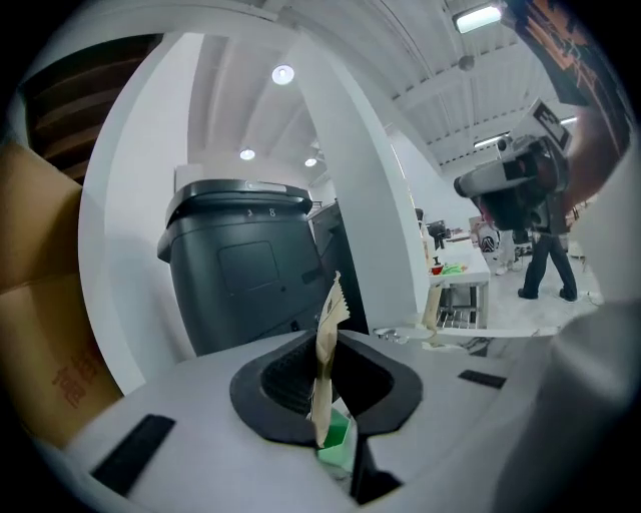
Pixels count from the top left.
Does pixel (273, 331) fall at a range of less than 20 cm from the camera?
nope

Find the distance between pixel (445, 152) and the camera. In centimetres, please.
Pixel (445, 152) sits about 271.9 cm away.

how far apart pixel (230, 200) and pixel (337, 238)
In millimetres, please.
About 592 mm.

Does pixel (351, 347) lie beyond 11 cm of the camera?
nope

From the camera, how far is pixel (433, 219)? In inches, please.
166.4 in or so.

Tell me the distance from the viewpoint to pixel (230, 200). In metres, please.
Estimated at 0.387 m.

